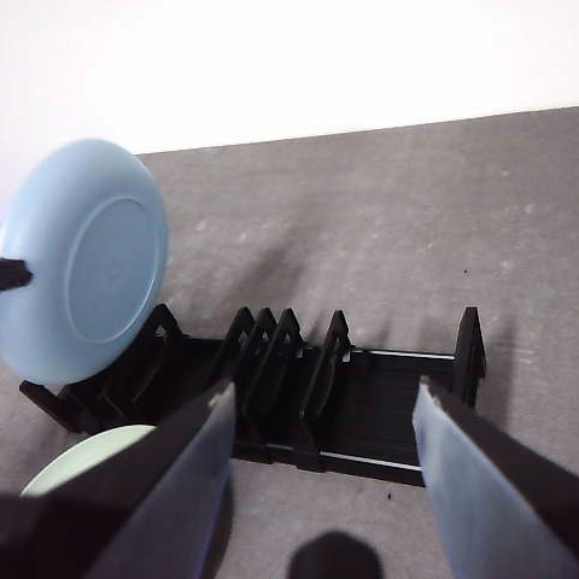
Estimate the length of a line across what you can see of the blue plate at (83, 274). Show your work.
Real size ~ 18.6 cm
Opposite edges: (38, 384), (114, 145)
Apparent size = sqrt((114 - 38)**2 + (384 - 145)**2) = 251 px
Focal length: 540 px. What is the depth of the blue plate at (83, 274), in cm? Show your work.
Depth = focal length * real size / apparent size = 540 * 18.6 / 251 = 40.0 cm
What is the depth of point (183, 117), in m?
0.888
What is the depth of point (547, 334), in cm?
47.4
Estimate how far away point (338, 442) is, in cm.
45.1
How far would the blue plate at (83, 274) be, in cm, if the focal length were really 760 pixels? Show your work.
Depth = focal length * real size / apparent size = 760 * 18.6 / 251 = 56.3 cm
